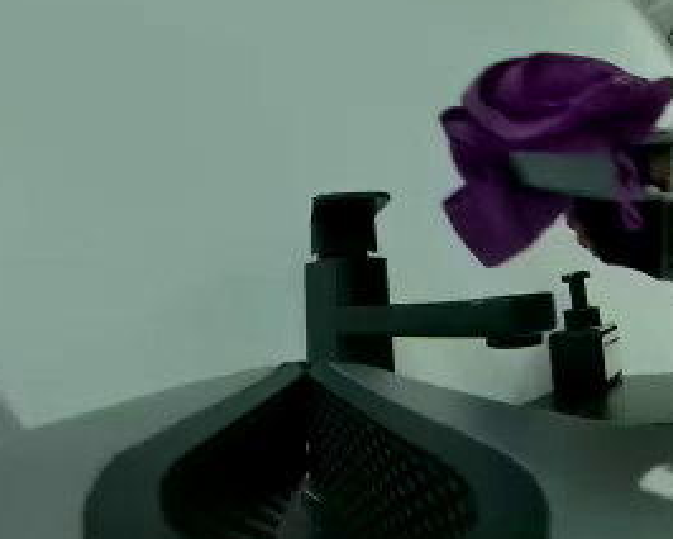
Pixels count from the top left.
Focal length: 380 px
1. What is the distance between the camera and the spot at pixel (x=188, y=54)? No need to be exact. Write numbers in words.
Twenty-six centimetres
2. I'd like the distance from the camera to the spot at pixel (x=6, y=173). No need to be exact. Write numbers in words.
Nineteen centimetres
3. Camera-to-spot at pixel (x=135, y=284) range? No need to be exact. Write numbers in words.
Twenty-three centimetres
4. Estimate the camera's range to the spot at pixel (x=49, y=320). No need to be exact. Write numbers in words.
Twenty centimetres
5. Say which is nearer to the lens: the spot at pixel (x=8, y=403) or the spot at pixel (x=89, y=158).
The spot at pixel (x=8, y=403)
